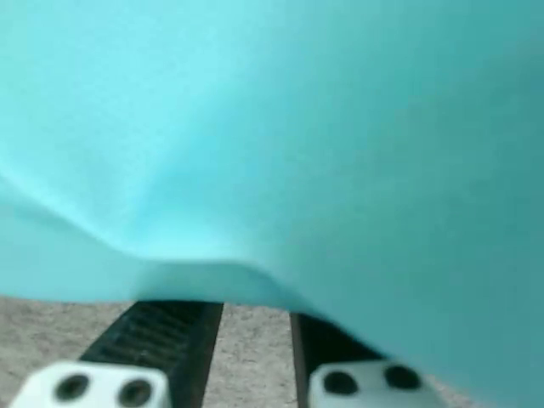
At what distance from the camera does pixel (x=140, y=370) appear, in cm? Reply in plain English.

Approximately 7.7 centimeters.

Let me know the depth of pixel (x=320, y=326). (in cm) Reply in plain English.

The depth is 9.6 centimeters.

What's the z-distance of pixel (x=184, y=352) from the camera, in cm? Reply in plain English.

Looks like 8.4 centimeters.

Can you tell how far pixel (x=147, y=351) is from the camera, in cm? Reply in plain English.

8.4 centimeters, roughly.

Camera-to-pixel (x=113, y=352) range, in cm? Reply in plain English.

It's 8.3 centimeters away.

Between pixel (x=140, y=370) and pixel (x=184, y=352), what's the distance, in cm? Reply in plain English.

Just about 1.0 centimeters.

